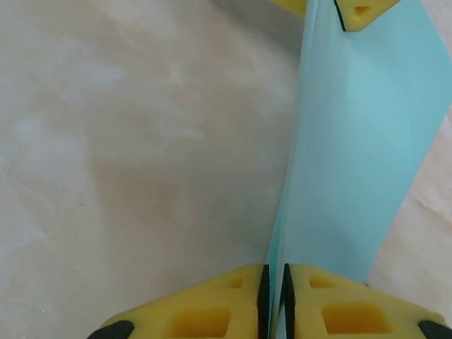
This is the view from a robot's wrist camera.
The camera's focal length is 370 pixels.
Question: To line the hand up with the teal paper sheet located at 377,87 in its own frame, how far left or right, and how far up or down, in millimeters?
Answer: right by 40 mm, up by 28 mm

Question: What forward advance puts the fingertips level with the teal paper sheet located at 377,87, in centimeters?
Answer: around 7.2 cm

